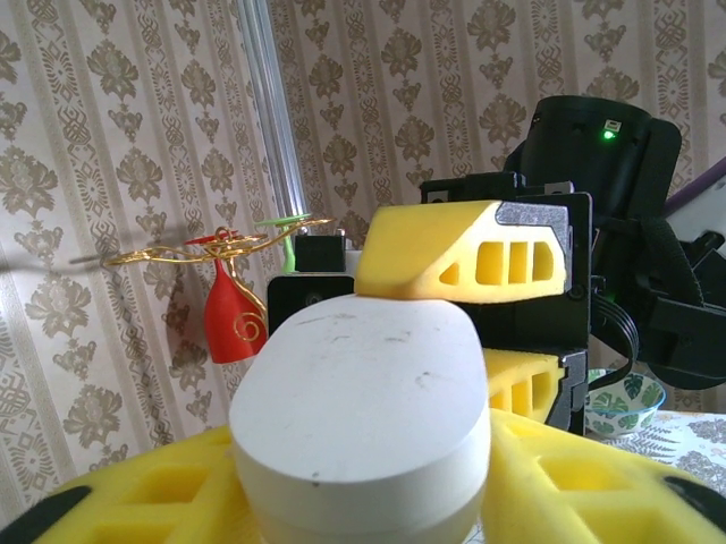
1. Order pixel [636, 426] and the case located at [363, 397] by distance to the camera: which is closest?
the case located at [363, 397]
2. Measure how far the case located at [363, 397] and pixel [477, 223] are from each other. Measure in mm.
56 mm
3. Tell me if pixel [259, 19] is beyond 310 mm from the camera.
yes
